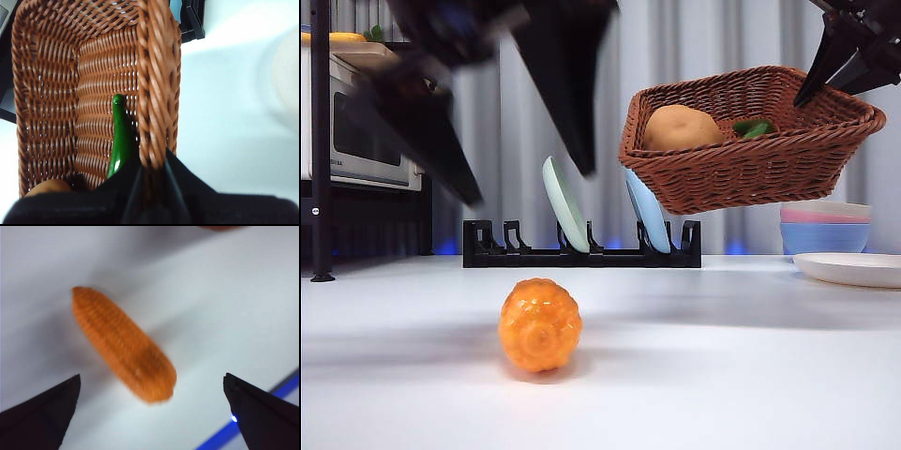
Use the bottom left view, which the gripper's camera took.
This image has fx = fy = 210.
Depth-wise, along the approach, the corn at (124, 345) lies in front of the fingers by 2.2in.
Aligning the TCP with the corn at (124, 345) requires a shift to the left.
